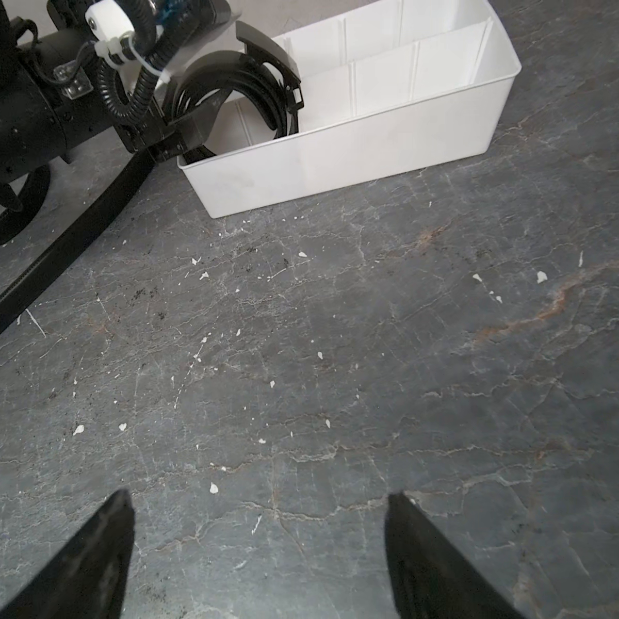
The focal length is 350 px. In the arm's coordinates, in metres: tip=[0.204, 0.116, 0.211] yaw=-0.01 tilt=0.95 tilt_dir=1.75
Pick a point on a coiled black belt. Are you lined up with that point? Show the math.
Coiled black belt: at (241, 80)
Where the gripper would land if lowered straight down: (335, 501)
Offset right in the image ≈ -0.042 m
Offset up in the image ≈ 0.301 m
Image right, in the arm's axes = (cos(yaw), sin(yaw)) = (cos(-0.01), sin(-0.01)) = (1.000, -0.010)
Image up, in the arm's axes = (-sin(yaw), cos(yaw)) = (0.010, 1.000)
Move = offset right × image right + offset up × image up = -0.042 × (1.000, -0.010) + 0.301 × (0.010, 1.000) = (-0.039, 0.301) m
Goal = tip + move = (0.204, 0.116) + (-0.039, 0.301) = (0.165, 0.417) m
Length of the move = √((-0.039)² + 0.301²) = 0.304 m
Lined up (within 0.02 m)? 0.304 ≥ 0.02, so no
